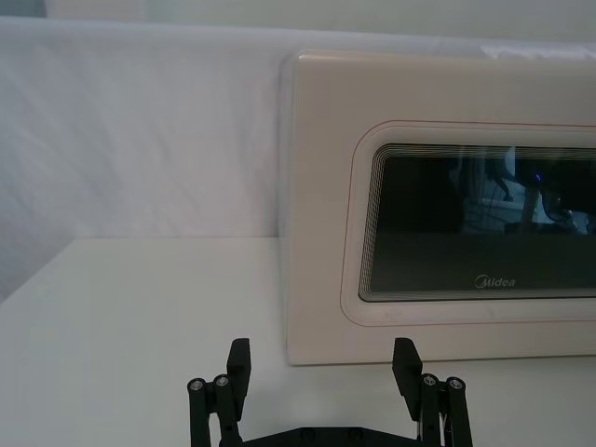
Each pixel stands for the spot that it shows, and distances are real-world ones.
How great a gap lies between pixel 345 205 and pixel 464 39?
403 mm

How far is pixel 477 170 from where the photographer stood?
254 millimetres

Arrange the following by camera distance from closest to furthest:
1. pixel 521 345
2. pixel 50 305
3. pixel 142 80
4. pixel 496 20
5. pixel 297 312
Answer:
pixel 297 312, pixel 521 345, pixel 50 305, pixel 142 80, pixel 496 20

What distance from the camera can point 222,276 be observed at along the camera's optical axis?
0.459 meters

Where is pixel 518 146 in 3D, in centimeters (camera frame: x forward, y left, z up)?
(24.8, -14.7, 5.2)

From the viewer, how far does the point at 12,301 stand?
39.7 centimetres

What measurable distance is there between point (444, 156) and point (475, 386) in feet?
0.622

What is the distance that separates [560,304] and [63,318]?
46.2cm

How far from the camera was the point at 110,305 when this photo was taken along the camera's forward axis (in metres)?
0.394

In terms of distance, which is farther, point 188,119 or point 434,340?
point 188,119

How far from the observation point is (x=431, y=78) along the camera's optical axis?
0.223 m

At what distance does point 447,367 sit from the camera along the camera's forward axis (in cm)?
31.6

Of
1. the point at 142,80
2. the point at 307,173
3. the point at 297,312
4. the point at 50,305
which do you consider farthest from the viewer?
the point at 142,80

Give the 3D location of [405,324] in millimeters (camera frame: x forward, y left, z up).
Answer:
(297, -84, -82)

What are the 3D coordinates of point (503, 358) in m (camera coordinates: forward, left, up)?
(0.321, -0.177, -0.118)

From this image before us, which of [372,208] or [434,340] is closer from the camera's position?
[372,208]

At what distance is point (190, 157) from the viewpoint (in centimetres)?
52.0

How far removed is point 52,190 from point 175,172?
0.574 ft

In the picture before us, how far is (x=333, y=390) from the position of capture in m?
0.291

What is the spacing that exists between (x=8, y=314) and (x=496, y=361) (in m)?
0.477

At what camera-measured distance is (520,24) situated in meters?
0.606

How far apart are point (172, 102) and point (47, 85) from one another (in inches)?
6.16

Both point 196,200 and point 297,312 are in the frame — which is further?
point 196,200
